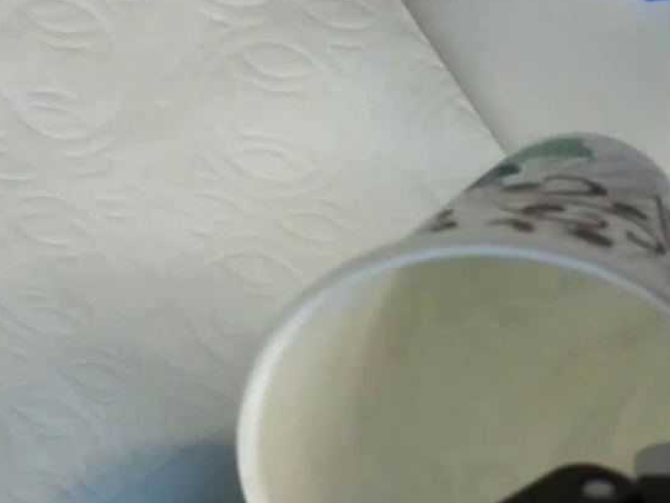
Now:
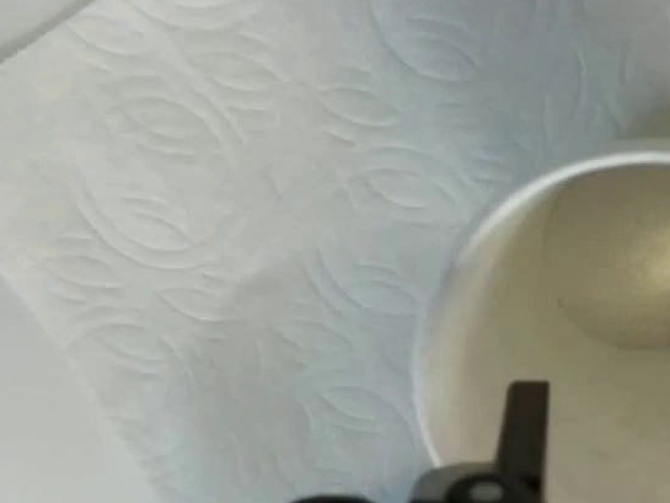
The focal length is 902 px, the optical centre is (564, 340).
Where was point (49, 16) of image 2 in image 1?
out of view
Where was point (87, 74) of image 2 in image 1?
out of view
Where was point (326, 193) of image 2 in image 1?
out of view
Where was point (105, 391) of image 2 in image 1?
out of view
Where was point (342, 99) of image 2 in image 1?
out of view
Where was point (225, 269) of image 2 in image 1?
out of view
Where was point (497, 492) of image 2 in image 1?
on the gripper
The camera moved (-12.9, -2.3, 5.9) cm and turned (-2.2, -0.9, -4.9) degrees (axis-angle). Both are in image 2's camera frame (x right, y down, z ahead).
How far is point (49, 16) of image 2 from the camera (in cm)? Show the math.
Same point in image 1: out of view, so can't triangulate
Depth by eye ≈ 25.9 cm
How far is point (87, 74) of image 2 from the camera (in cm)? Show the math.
Same point in image 1: out of view, so can't triangulate
Depth by eye ≈ 26.4 cm
